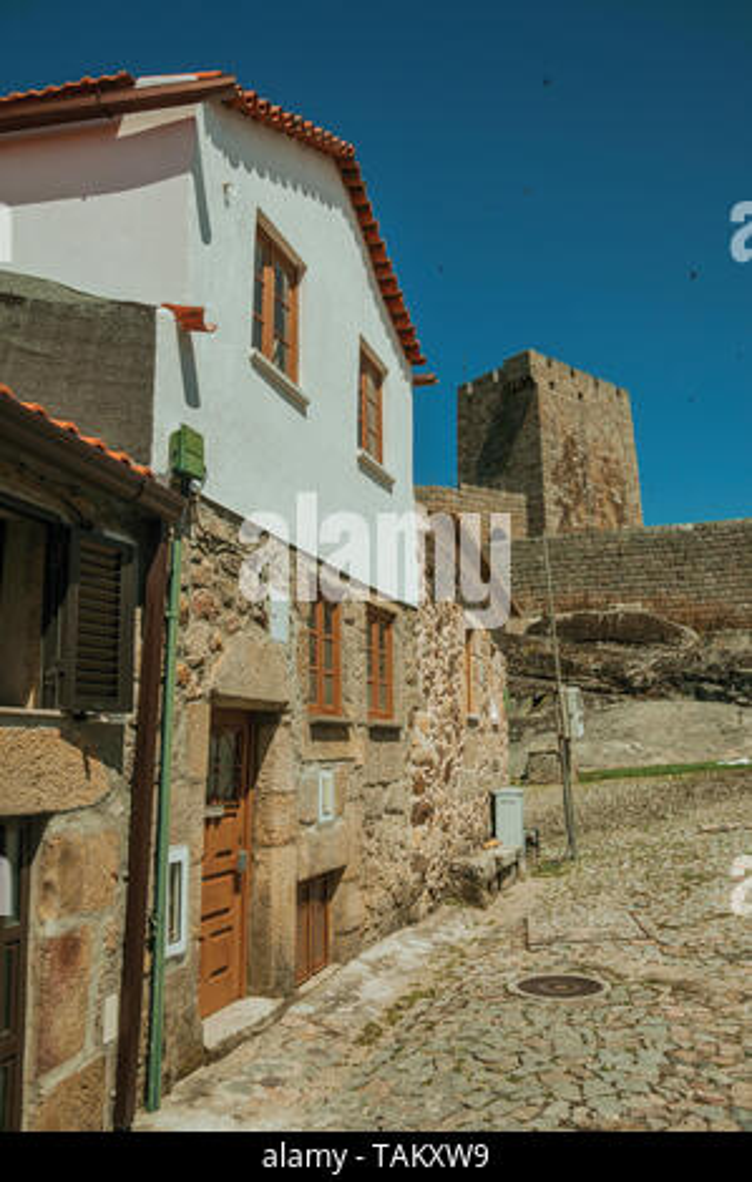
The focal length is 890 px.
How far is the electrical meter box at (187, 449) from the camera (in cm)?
502.7
